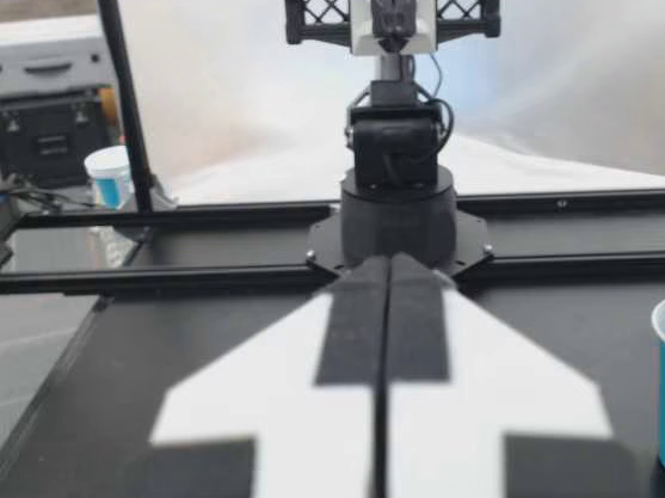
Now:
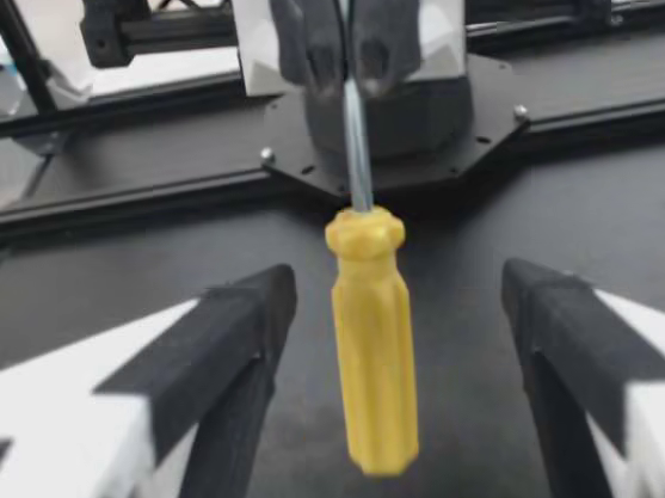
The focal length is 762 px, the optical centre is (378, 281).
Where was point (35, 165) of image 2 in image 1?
[131, 247]
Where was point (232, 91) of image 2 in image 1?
[282, 215]
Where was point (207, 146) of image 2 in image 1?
[262, 248]
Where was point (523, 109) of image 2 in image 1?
[490, 247]
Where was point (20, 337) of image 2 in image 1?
[127, 349]
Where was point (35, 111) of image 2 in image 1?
[136, 209]
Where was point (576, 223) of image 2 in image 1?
[517, 321]
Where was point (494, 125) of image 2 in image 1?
[469, 256]
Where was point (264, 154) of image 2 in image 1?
[309, 254]
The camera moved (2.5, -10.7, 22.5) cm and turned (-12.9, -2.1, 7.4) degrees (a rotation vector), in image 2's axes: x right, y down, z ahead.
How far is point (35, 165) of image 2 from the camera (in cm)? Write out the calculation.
Match in image 1: (131, 247)
Lens distortion: small
Without the rotation = (131, 247) rotated by (12.9, 2.1, -7.4) degrees = (141, 104)
Disparity in x = 141 - 35 = 106 px
Pixels from centre = 141 - 378 = -237 px
Depth = (focal length · move right - pixels from centre · move ahead) / disparity = (762 · 2.5 - (-237) · 22.5) / 106 = (1905 - (-5332.5)) / 106 = 7237.5 / 106 = 68.3 cm
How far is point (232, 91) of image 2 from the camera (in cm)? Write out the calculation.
Match in image 1: (282, 215)
Lens distortion: small
Without the rotation = (282, 215) rotated by (12.9, 2.1, -7.4) degrees = (287, 49)
Disparity in x = 287 - 232 = 55 px
Pixels from centre = 287 - 378 = -91 px
Depth = (focal length · move right - pixels from centre · move ahead) / disparity = (762 · 2.5 - (-91) · 22.5) / 55 = (1905 - (-2047.5)) / 55 = 3952.5 / 55 = 71.9 cm
